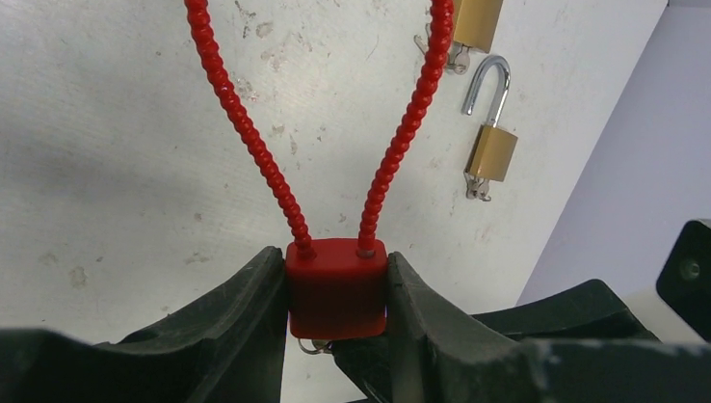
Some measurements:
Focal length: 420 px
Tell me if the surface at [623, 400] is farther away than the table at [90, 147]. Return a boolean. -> false
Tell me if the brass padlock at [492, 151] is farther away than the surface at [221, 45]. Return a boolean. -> true
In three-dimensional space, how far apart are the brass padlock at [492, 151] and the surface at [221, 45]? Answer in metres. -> Around 0.295 m, point to point.
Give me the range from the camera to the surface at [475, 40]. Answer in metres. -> Looks like 0.328 m.
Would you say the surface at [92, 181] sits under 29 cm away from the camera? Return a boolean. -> true
